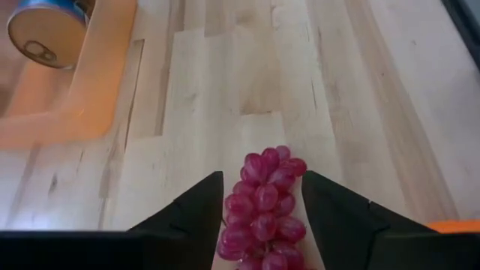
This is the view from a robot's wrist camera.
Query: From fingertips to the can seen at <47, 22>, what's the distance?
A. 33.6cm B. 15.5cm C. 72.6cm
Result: A
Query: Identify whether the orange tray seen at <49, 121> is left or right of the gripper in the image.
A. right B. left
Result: B
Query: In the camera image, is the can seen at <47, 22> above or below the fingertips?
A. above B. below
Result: A
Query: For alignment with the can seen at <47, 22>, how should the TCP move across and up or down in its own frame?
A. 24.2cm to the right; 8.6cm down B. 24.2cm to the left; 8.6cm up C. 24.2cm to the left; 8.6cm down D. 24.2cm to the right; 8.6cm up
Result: B
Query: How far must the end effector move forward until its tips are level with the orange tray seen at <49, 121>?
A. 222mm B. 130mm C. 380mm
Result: B
